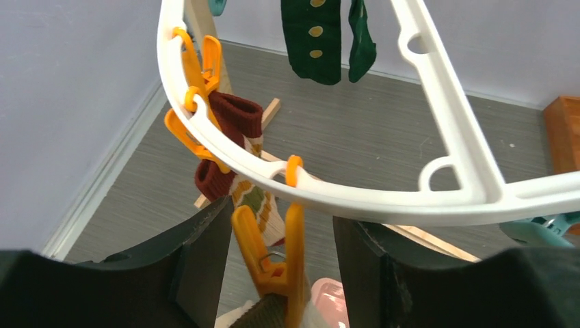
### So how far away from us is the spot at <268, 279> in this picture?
133 millimetres

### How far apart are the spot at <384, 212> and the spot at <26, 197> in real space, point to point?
624 millimetres

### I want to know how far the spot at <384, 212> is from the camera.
103 millimetres

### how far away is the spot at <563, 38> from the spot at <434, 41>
593 millimetres

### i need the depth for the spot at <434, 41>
111 millimetres

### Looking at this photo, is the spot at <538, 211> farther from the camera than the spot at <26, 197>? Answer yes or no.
No

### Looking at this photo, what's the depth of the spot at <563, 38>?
499 millimetres

